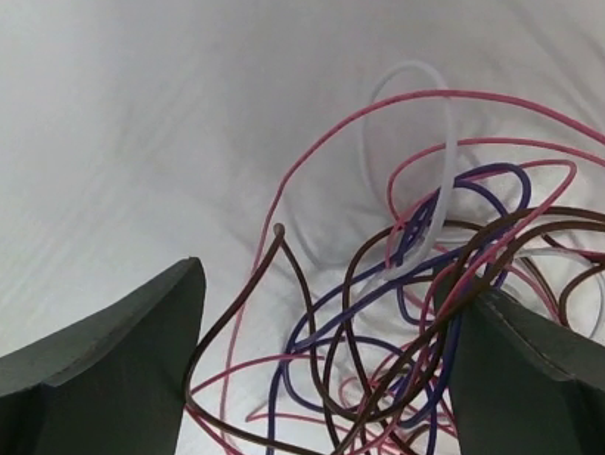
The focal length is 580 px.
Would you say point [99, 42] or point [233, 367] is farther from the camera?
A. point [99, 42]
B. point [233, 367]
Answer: B.
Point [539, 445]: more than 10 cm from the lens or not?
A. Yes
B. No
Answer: B.
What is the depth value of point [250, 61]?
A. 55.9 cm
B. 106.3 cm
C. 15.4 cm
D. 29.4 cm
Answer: C.
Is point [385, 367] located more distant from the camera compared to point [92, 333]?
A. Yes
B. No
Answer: A.
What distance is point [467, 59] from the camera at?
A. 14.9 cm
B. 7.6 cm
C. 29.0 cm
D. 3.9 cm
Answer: A.
